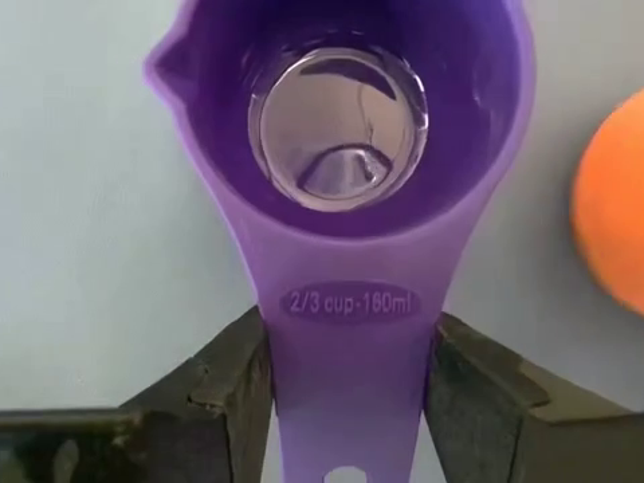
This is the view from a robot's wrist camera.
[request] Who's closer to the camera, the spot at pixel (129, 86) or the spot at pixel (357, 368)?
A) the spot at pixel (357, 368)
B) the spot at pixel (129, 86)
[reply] A
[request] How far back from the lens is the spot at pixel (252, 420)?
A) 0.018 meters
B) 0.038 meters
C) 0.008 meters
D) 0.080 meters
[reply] D
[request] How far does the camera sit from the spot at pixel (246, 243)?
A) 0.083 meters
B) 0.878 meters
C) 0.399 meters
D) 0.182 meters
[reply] A
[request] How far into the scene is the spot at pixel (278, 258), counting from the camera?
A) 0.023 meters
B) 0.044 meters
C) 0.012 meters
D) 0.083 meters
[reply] D
